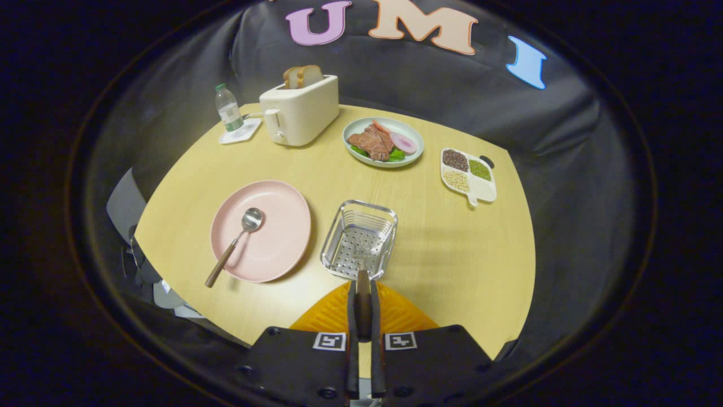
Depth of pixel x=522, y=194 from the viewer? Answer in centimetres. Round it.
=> 40 centimetres
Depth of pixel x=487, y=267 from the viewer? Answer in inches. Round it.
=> 11 inches
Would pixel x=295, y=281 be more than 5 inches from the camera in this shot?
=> yes
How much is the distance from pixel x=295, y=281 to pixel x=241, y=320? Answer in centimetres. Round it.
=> 14 centimetres
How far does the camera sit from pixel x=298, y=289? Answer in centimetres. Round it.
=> 25 centimetres
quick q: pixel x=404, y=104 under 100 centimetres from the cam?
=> yes
